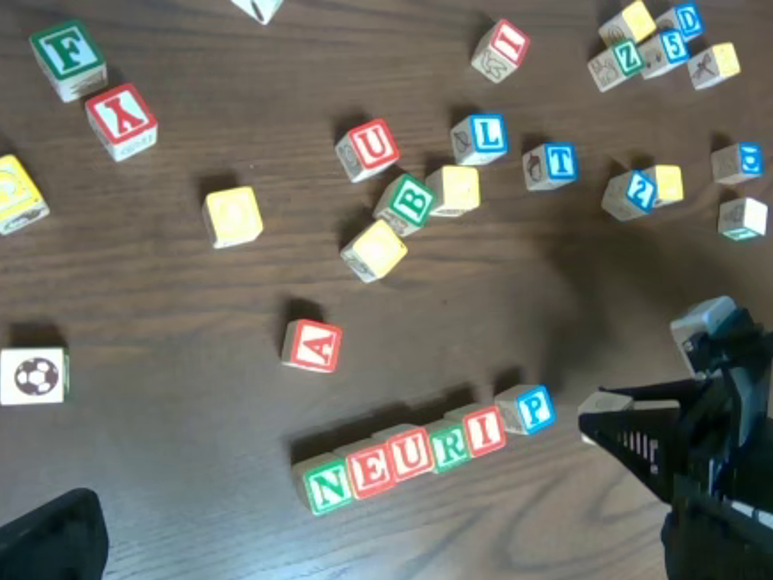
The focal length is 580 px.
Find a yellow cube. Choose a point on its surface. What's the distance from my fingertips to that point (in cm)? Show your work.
Where the fingertips would meet: pixel (374, 523), depth: about 9.5 cm
Yellow cube: pixel (231, 215), depth: about 36.4 cm
Forward = object depth - fingertip depth = 36.4 - 9.5 = 26.9 cm
Right of the fingertips: about -9.3 cm
Down from the fingertips: about -10.0 cm
Total distance = sqrt(forward^2 + right^2 + down^2) = sqrt(26.9^2 + (-9.3)^2 + (-10.0)^2) = 30.2 cm
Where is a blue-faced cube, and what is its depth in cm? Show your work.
Pixel: (479, 141)
Opposite edges: (452, 144), (506, 135)
Span in the image = sqrt((506 - 452)^2 + (144 - 135)^2) = 55 px
Real span: about 4.2 cm
Depth = focal length * real span / span in the image = 580 * 4.2 / 55 = 44.3 cm
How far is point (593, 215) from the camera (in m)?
0.51
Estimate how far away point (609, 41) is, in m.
0.52
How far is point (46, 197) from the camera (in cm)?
35.3
